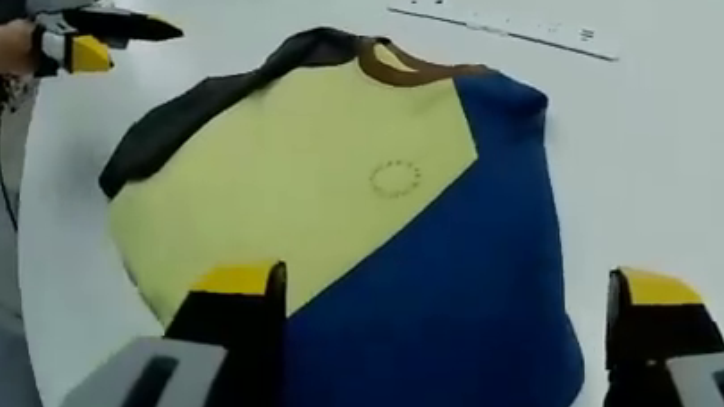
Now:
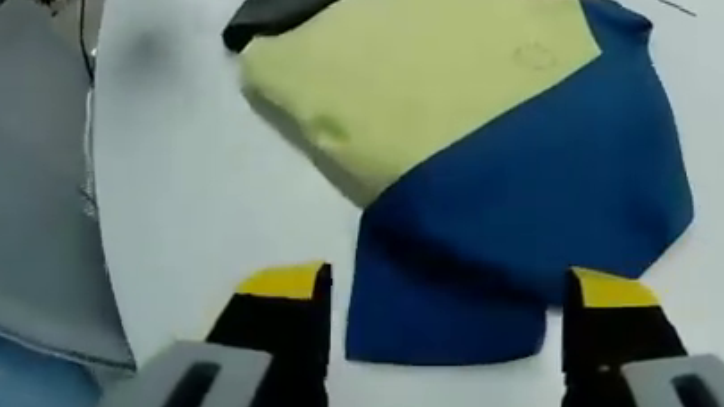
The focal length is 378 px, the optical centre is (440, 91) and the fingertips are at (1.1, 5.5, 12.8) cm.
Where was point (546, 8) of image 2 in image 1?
[416, 101]
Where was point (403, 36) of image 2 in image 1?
[254, 172]
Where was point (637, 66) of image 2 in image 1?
[525, 165]
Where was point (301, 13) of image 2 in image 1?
[165, 150]
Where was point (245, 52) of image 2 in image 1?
[114, 205]
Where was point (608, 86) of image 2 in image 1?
[484, 203]
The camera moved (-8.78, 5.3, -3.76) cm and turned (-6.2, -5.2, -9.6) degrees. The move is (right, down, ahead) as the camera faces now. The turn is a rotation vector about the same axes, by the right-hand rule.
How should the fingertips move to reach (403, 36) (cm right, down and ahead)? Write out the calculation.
Match in image 1: (254, 172)
Lens distortion: too large to triangulate
Depth by eye: about 29.7 cm
Right of the camera = (x - centre x) * depth / focal length = (403 - 440) * 29.7 / 378 = -2.9 cm
Down from the camera = (y - centre y) * depth / focal length = (36 - 91) * 29.7 / 378 = -4.3 cm
Offset = (right, down, depth) - fingertips = (-2.9, -4.3, 29.7) - (1.1, 5.5, 12.8) = (-4.0, -9.8, 16.9) cm
Between the fingers? no
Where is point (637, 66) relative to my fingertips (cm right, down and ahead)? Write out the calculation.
Match in image 1: (525, 165)
Lens distortion: too large to triangulate
Depth by eye: about 26.8 cm
Right of the camera: about 15.4 cm
Down from the camera: about -1.9 cm
Offset = (right, down, depth) - fingertips = (15.4, -1.9, 26.8) - (1.1, 5.5, 12.8) = (14.3, -7.4, 14.0) cm
Between the fingers? no
